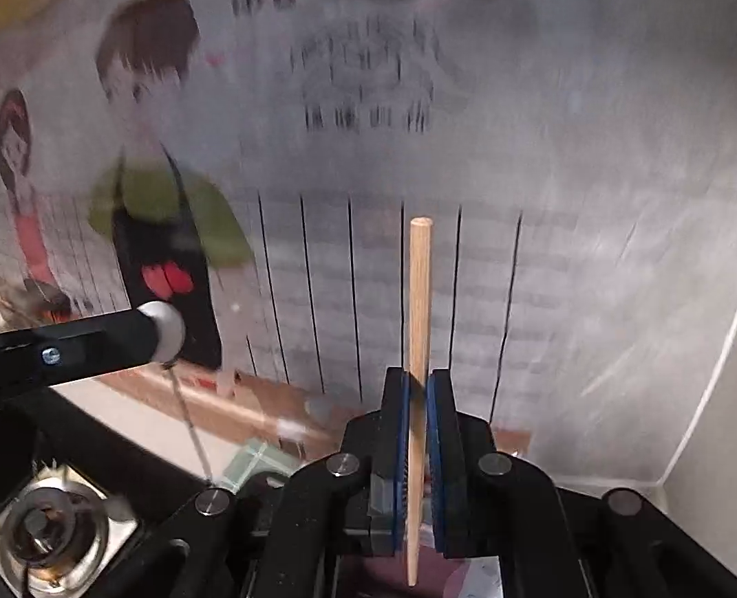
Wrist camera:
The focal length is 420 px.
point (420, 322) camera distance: 0.121 m
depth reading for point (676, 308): 0.250 m
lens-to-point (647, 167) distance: 0.218 m
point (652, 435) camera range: 0.303 m
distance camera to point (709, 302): 0.236 m
